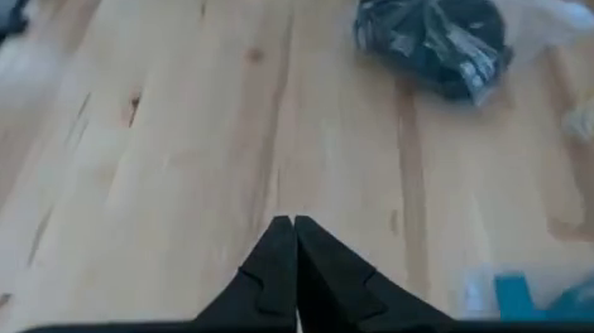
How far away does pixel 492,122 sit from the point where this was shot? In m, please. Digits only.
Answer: 0.320
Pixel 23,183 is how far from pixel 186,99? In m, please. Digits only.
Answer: 0.154
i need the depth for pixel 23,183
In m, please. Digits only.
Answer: 0.319
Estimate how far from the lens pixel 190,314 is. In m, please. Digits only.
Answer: 0.257
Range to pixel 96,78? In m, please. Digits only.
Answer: 0.379
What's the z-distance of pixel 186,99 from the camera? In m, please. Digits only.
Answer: 0.355
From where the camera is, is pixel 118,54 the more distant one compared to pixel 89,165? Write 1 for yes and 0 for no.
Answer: 1
